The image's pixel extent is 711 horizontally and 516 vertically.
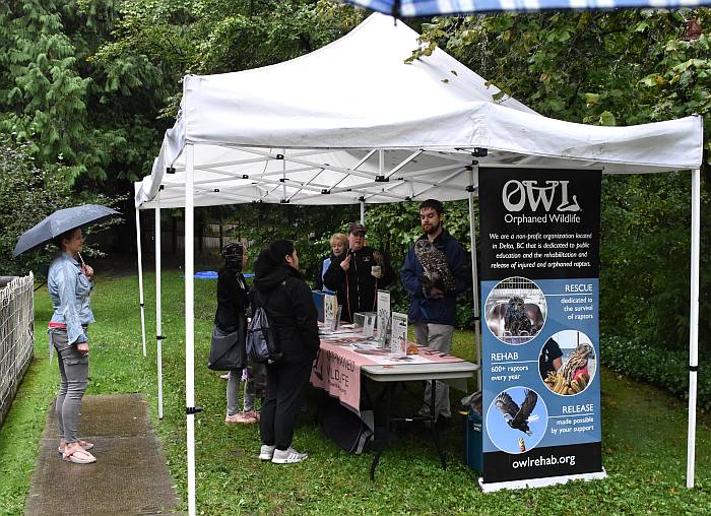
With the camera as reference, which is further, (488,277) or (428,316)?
(428,316)

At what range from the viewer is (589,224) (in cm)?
527

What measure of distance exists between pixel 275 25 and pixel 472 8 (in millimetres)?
12037

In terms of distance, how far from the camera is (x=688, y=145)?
4984 mm

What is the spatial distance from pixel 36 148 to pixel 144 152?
14.2ft

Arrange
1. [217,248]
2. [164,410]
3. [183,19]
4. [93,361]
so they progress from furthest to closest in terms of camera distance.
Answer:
[217,248] → [183,19] → [93,361] → [164,410]

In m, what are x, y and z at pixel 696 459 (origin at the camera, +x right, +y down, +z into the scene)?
(2.73, 1.61, 5.91)

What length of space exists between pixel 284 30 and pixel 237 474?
962 centimetres

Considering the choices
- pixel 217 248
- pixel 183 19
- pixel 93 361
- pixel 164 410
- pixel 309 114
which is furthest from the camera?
pixel 217 248

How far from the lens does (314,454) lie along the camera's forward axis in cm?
584

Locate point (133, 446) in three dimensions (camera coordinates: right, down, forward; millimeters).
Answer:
(-1855, 1575, 6164)

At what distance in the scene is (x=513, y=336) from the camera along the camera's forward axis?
5031 mm

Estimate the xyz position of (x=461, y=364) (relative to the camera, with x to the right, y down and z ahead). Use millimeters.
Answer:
(774, 774, 5375)

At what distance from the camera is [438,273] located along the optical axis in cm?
611

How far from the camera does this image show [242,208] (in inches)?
671

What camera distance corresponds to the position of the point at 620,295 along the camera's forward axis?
10414 millimetres

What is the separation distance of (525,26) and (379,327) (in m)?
3.04

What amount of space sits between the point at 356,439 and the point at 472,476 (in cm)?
103

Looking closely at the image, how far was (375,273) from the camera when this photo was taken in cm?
705

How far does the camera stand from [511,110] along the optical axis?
4.54m

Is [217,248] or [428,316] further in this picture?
[217,248]

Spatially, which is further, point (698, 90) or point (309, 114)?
point (698, 90)

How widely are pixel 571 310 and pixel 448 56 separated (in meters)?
2.82
